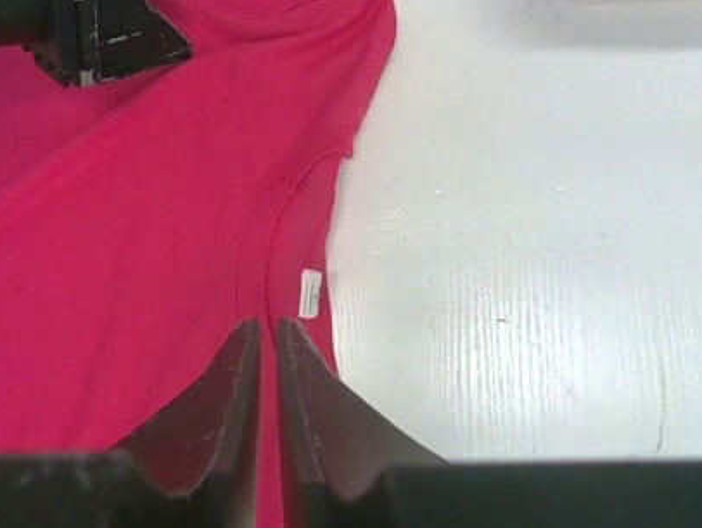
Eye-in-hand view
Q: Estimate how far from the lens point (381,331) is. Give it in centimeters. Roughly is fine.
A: About 42 centimetres.
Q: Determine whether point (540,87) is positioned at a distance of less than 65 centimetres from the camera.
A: Yes.
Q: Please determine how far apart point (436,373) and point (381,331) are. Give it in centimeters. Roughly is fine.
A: About 4 centimetres.
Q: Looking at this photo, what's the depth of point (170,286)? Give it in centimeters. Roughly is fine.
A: About 43 centimetres.
